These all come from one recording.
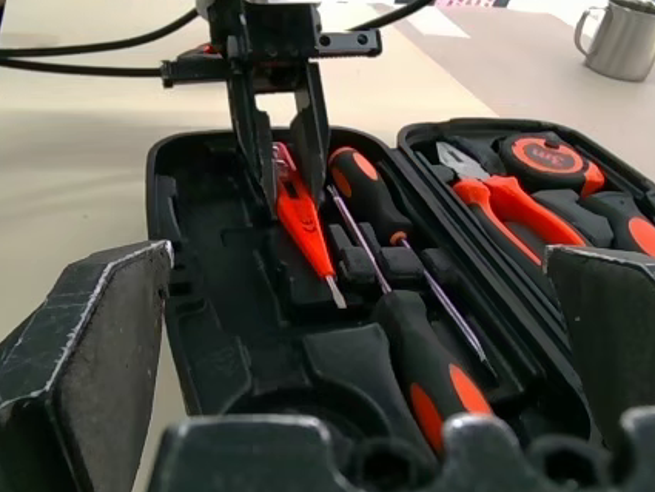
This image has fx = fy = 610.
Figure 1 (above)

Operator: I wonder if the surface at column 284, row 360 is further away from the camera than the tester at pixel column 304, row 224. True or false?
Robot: false
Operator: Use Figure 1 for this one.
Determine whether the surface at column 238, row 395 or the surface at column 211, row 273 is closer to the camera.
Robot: surface at column 238, row 395
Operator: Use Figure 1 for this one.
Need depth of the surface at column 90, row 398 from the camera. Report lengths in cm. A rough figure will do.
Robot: 7
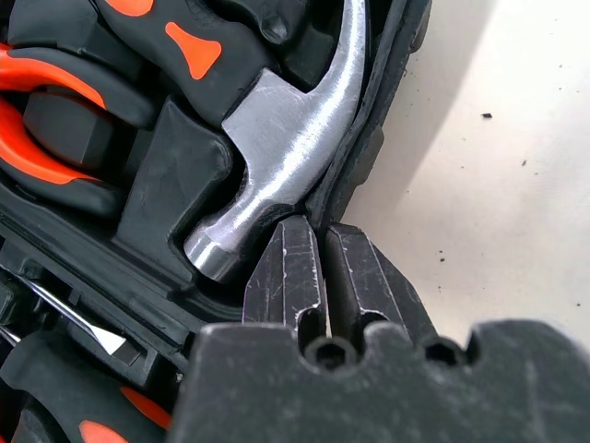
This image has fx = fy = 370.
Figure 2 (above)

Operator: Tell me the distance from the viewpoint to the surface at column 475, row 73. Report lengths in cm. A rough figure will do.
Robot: 12
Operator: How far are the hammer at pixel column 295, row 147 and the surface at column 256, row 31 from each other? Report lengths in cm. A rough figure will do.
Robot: 4
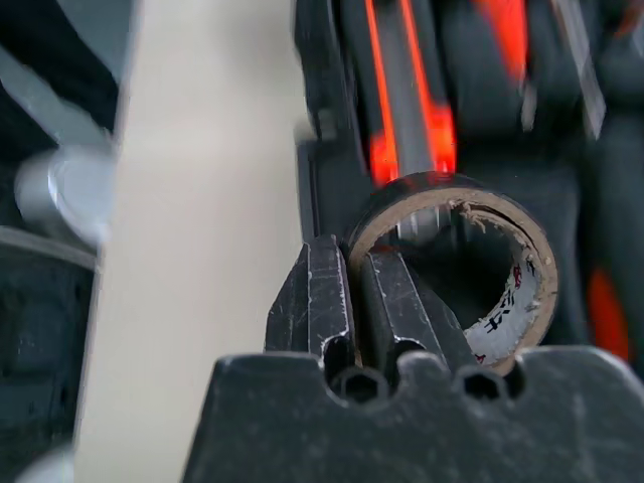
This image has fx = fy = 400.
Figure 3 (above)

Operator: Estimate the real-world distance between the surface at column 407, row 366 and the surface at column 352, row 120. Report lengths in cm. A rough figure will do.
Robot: 9
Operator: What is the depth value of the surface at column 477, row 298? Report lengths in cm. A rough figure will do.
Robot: 10
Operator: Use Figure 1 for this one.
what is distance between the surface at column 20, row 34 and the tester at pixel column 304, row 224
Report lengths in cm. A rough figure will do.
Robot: 37
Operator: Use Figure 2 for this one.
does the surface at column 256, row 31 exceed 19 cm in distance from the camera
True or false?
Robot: false
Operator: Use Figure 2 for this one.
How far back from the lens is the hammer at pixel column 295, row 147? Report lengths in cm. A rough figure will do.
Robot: 10
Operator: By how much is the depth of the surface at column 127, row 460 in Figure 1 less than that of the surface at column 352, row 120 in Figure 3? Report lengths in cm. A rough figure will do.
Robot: 5
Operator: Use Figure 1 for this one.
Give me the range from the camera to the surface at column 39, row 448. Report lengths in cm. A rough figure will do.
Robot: 6
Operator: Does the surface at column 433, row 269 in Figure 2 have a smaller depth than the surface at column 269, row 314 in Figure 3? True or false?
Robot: false
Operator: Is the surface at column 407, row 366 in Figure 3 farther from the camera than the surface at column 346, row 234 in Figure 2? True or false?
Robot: false
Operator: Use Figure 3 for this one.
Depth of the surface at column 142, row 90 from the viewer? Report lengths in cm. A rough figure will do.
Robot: 18
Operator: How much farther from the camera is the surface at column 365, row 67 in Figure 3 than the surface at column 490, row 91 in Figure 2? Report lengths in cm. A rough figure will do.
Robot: 2
